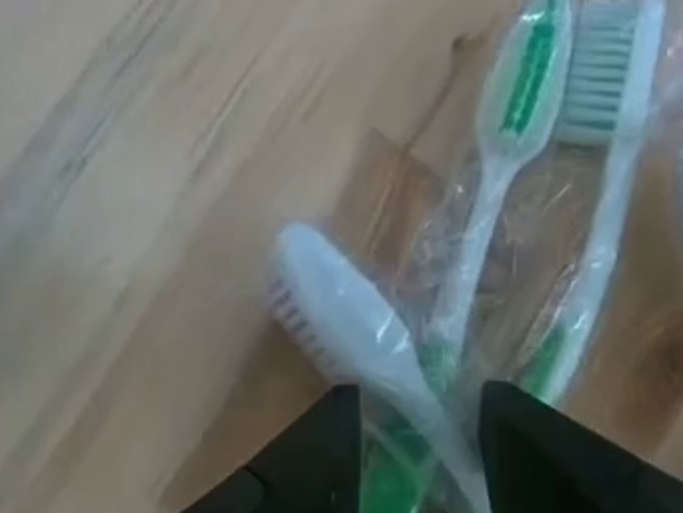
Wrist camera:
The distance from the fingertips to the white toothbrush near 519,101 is 2.3 inches.
